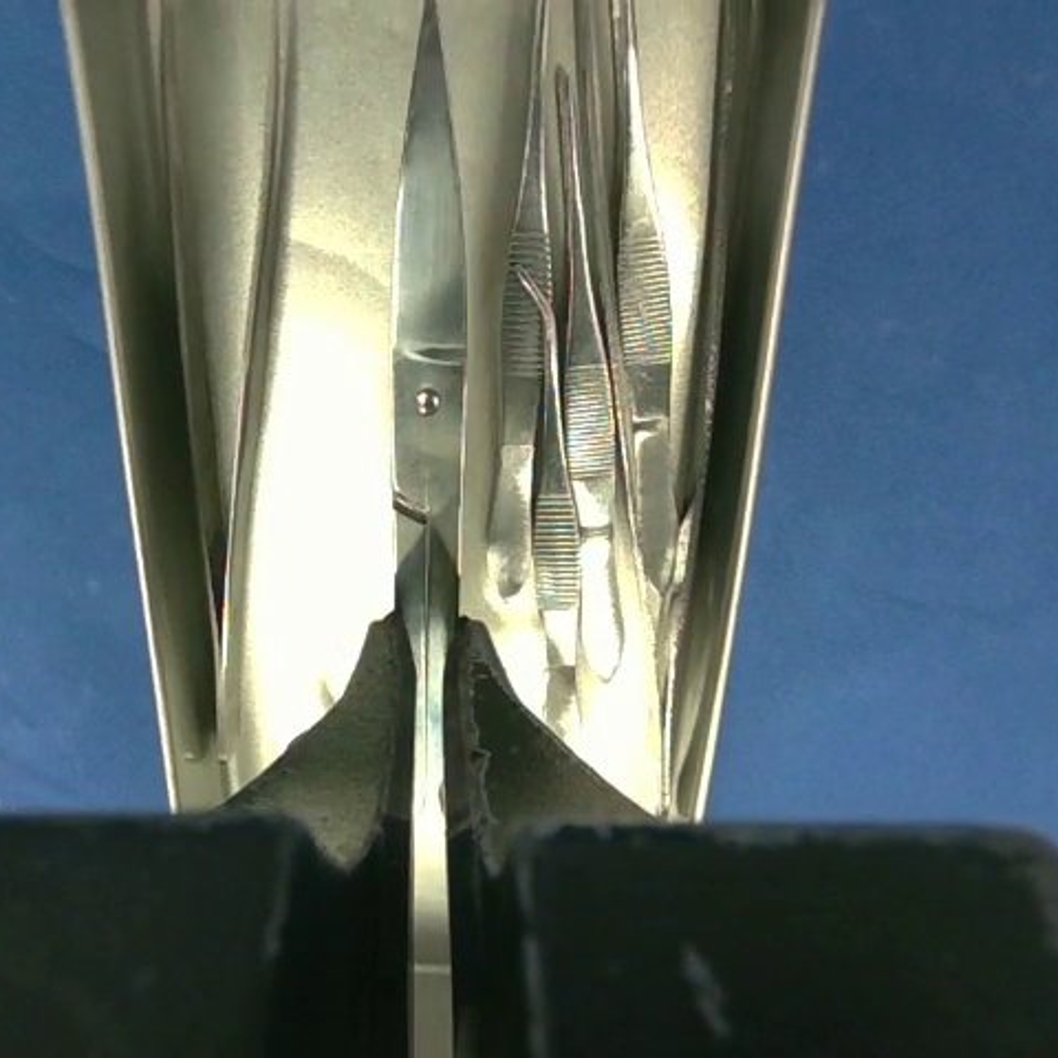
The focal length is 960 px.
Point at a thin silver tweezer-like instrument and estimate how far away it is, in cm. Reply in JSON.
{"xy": [589, 362], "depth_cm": 15.0}
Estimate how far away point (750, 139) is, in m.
0.135
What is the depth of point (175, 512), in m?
0.163
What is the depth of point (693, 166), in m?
0.137
